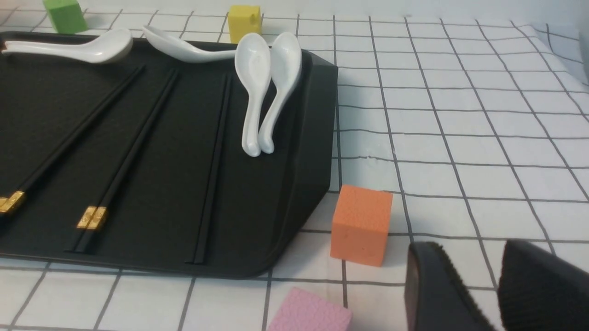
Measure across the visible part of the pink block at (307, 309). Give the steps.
Physical span ≈ 3.8 cm
Edges: (278, 309), (348, 309)
Apparent span = 348 - 278 = 70 px
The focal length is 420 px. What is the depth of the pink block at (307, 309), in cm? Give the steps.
Distance = focal length · physical span / apparent span = 420 · 3.8 / 70 = 22.8 cm
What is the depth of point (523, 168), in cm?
35.9
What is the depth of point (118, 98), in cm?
44.8
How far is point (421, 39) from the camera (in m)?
0.541
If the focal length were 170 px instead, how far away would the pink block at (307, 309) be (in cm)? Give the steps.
Distance = focal length · physical span / apparent span = 170 · 3.8 / 70 = 9.2 cm
